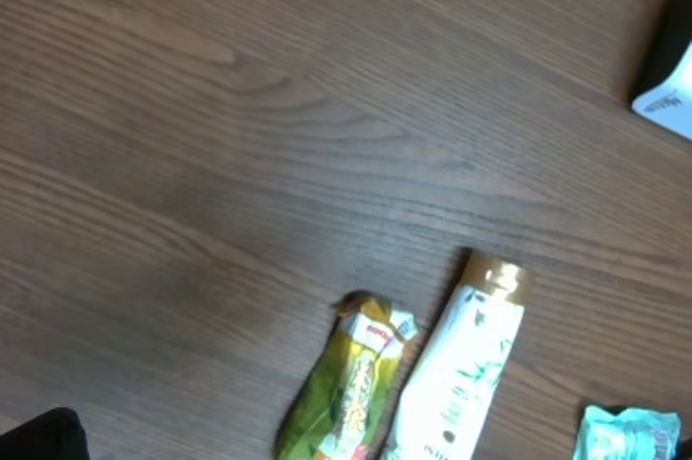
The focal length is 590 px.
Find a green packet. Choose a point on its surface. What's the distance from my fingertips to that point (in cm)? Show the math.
Where the fingertips would meet: pixel (381, 444), depth ~ 9.5 cm
Green packet: pixel (334, 417), depth ~ 38.1 cm
Ahead = object depth - fingertip depth = 38.1 - 9.5 = 28.6 cm
Right of the fingertips ~ -3.4 cm
Down from the fingertips ~ 8.4 cm
Distance = sqrt(ahead**2 + right**2 + down**2) = sqrt(28.6**2 + (-3.4)**2 + 8.4**2) = 30.0 cm
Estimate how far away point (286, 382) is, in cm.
41.9
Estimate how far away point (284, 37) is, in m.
0.411
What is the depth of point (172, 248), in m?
0.402
